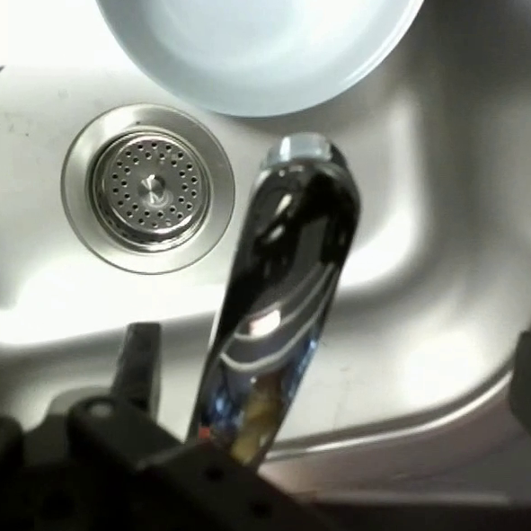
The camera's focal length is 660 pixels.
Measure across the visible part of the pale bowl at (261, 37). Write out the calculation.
Actual size ≈ 14.9 cm
Edge pixels: (117, 40), (399, 40)
Size in the image = 399 − 117 = 282 px
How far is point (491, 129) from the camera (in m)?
0.35
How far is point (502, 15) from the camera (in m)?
0.32
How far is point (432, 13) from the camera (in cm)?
36.6
